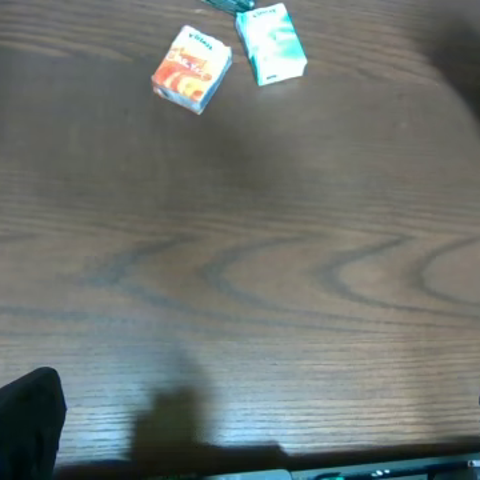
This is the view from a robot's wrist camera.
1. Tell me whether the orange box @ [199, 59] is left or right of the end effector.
Left
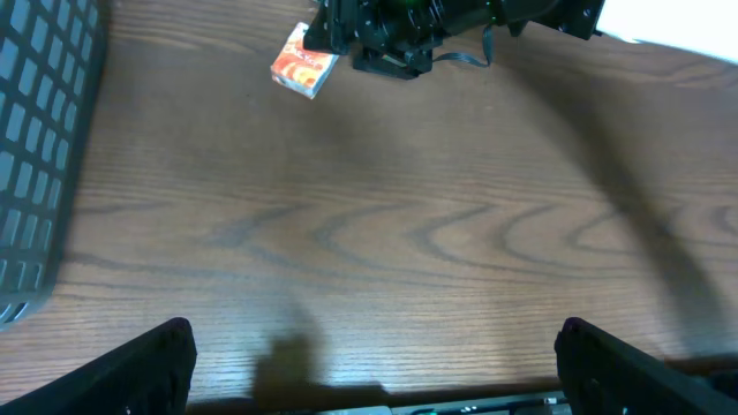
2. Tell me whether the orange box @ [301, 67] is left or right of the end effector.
Left
